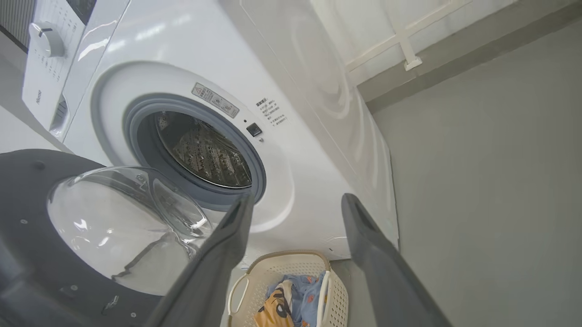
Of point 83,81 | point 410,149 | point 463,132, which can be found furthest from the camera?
point 410,149

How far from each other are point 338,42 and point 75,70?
42.51 inches

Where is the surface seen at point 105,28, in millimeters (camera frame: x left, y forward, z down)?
(269, 316, -223)

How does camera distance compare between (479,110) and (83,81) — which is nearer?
(83,81)

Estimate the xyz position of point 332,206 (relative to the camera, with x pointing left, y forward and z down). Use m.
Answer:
(-0.092, 0.473, 0.054)

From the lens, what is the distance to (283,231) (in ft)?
1.95

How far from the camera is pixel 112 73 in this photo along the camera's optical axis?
0.38m

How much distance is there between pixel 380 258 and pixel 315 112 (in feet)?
1.15

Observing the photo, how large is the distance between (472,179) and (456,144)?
0.16m

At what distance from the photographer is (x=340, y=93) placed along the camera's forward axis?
0.54m

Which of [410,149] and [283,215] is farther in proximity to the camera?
[410,149]

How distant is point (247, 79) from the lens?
0.32 meters

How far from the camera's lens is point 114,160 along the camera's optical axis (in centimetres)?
56.3

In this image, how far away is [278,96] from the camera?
33.0cm

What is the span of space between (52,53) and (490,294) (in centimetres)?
89.7

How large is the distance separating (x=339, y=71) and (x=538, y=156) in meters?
0.53

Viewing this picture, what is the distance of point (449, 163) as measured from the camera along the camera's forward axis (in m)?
0.66

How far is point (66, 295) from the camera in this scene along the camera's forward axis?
25.4 cm

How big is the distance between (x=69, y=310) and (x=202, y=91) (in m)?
0.35

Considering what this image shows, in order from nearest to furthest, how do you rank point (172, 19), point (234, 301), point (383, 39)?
point (172, 19), point (234, 301), point (383, 39)

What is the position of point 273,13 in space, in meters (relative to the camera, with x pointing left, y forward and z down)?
(0.026, 0.367, -0.278)

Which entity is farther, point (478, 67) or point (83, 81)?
point (478, 67)

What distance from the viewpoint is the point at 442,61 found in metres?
0.93
